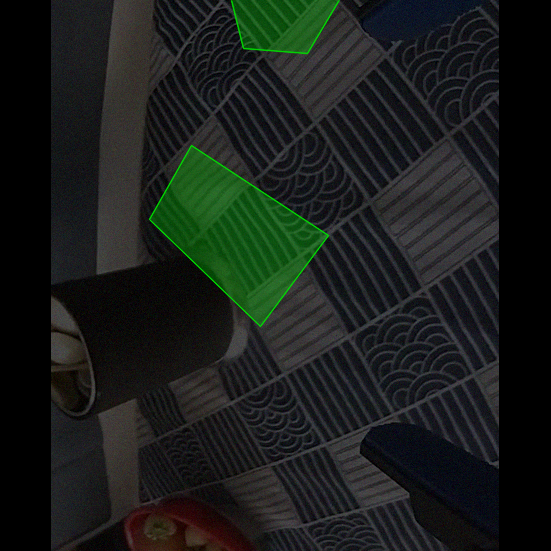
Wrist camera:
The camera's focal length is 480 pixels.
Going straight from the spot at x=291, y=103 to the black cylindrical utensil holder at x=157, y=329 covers 7.9 inches.
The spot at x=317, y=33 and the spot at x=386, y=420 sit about 12.0 inches from each other.
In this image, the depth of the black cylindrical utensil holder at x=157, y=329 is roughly 13.7 inches.
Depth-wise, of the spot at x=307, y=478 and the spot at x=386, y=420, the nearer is the spot at x=386, y=420.
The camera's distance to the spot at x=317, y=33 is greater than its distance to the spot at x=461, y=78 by 1.9 inches.
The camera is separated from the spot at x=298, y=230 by 14.7 inches.
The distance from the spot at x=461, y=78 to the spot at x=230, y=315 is 10.5 inches.
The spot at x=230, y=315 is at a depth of 16.3 inches.
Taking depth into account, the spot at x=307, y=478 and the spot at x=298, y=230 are 9.1 inches apart.
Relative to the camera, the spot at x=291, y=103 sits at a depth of 14.0 inches.
